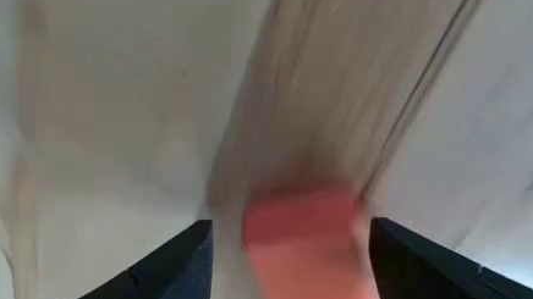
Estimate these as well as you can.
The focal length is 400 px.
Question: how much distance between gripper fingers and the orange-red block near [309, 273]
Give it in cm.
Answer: ~1.1 centimeters

